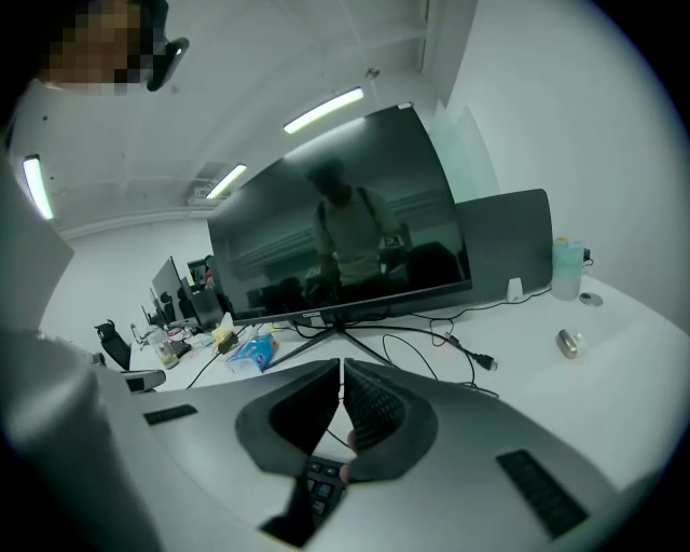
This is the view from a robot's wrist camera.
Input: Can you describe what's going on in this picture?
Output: A gripper is reaching over a white desk, with part of a black keyboard visible below its jaws. A large monitor stands ahead with a person reflected in its screen, and loose cables, a blue and white packet and a translucent bluish bottle are on the desk. More screens and clutter can be seen further back on the left, under long ceiling lights.
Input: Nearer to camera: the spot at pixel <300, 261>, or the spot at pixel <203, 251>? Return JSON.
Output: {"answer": "spot at pixel <300, 261>"}
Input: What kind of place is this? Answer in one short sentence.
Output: It looks like an office with white desks and walls.
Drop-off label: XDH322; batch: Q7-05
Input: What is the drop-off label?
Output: XDH322
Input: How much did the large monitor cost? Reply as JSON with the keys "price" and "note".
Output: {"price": null, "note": "The photo doesn't show what the monitor cost, so I can't tell."}
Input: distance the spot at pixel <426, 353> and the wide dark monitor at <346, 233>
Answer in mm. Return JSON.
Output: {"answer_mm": 265}
